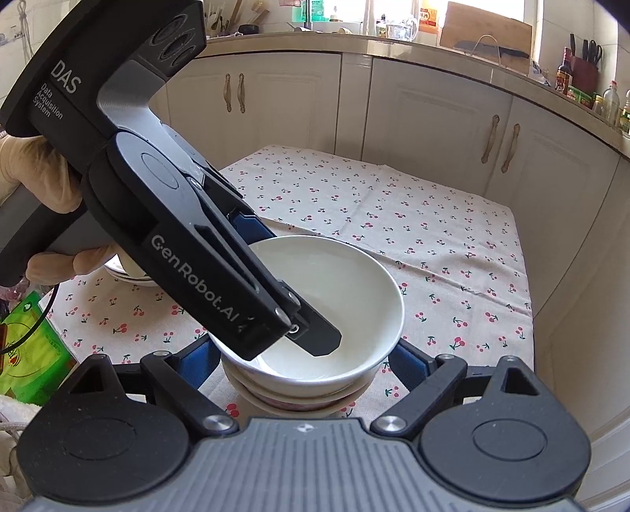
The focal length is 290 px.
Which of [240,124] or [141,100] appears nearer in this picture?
[141,100]

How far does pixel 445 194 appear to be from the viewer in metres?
0.481

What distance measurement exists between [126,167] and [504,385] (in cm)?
12.2

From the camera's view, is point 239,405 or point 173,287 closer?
point 173,287

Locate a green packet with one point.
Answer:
[32,347]

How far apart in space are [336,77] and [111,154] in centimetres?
79.8

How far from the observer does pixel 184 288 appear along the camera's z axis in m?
0.072

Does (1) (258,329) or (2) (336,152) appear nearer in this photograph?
(1) (258,329)

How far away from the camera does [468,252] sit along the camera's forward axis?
35.0 centimetres

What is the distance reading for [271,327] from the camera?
83 mm

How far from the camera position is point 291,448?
4.8cm

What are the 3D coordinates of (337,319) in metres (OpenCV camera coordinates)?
(0.020, 0.030, 0.179)

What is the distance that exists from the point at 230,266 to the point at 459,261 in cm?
33.6

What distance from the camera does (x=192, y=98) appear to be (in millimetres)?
904

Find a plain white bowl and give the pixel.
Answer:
[327,311]

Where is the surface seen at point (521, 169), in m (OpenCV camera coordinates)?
(0.565, -0.263, 0.577)

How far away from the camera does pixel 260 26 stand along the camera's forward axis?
101.9 centimetres

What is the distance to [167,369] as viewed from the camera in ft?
0.258

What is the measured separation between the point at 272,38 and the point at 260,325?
33.53 inches
